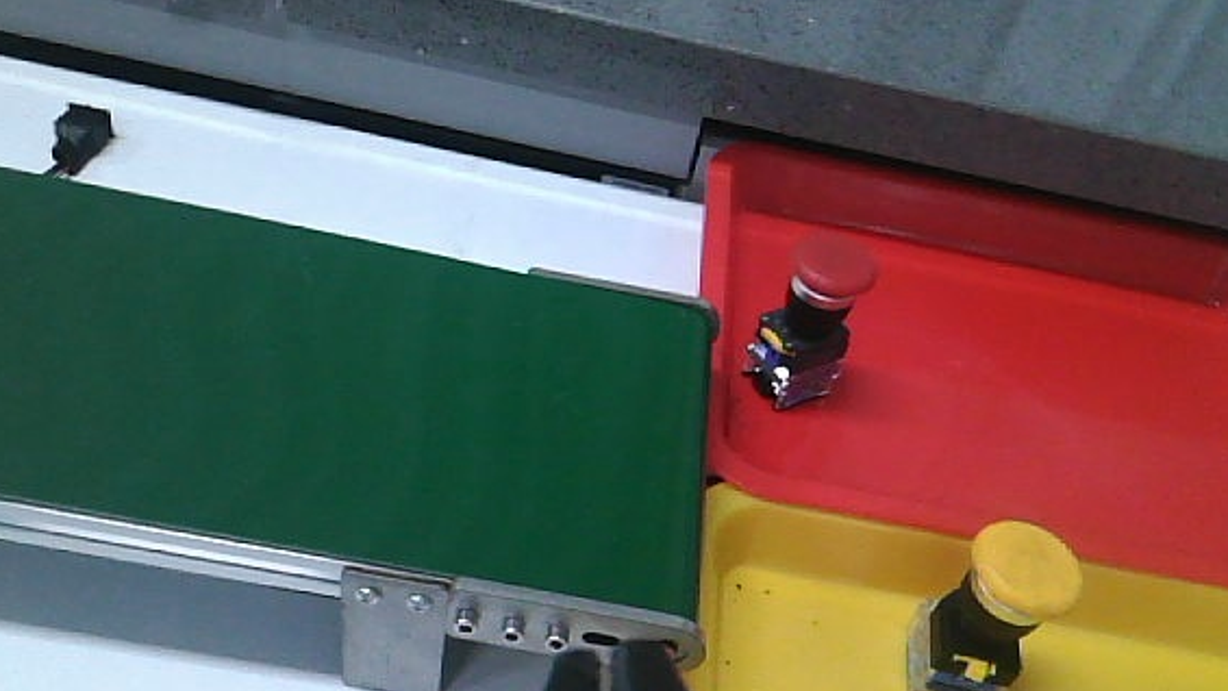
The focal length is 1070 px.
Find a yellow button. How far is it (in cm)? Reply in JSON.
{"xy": [1026, 572], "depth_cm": 35.7}
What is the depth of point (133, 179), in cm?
53.7
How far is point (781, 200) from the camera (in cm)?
59.6
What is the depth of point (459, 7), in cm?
52.7
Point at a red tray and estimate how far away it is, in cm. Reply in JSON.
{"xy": [1083, 372], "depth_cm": 55.2}
